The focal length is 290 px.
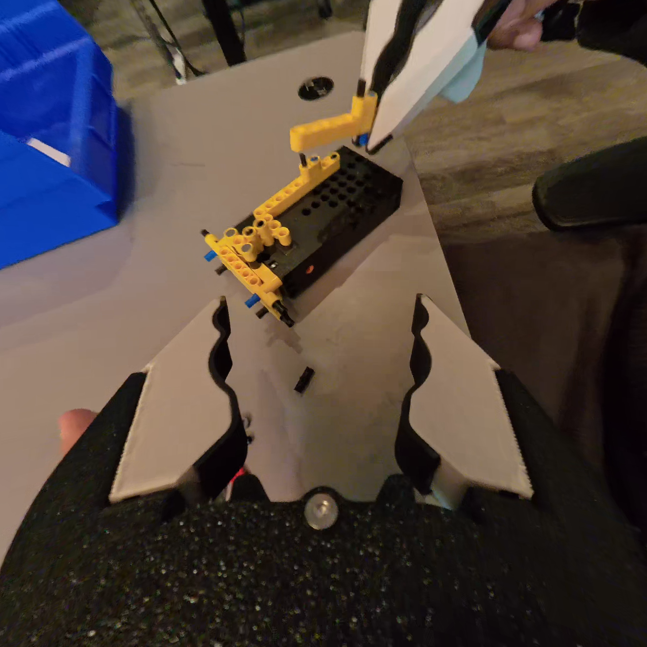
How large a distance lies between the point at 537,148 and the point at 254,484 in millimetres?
1470

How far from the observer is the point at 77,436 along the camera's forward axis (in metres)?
0.147

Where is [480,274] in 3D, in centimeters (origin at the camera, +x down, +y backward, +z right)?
(-4.8, -28.7, 15.3)

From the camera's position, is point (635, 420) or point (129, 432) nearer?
point (129, 432)

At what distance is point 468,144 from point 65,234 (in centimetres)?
134.7

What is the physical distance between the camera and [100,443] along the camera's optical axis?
0.067m

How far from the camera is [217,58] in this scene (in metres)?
1.668

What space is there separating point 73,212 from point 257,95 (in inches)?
7.90

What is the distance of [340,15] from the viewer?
1.620 metres

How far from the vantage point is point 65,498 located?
0.057 meters

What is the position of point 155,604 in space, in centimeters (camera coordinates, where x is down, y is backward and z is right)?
(4.0, -4.1, -2.4)

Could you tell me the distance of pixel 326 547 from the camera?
4.8 centimetres

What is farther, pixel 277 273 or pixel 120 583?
pixel 277 273

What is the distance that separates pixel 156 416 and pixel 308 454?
10.8cm

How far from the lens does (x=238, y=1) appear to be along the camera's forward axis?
1801mm

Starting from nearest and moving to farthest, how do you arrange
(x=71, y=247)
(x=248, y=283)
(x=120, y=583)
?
1. (x=120, y=583)
2. (x=248, y=283)
3. (x=71, y=247)

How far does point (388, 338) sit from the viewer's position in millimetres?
180

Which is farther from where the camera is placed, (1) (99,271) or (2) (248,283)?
(1) (99,271)

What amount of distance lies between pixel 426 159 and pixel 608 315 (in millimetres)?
1134

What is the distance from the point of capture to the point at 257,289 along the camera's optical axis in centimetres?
17.0

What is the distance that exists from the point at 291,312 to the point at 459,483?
0.496 ft

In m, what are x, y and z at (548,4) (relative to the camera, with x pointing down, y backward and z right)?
(-0.177, -0.163, 0.124)

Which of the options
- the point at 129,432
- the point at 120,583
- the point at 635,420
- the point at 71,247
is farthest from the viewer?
the point at 71,247
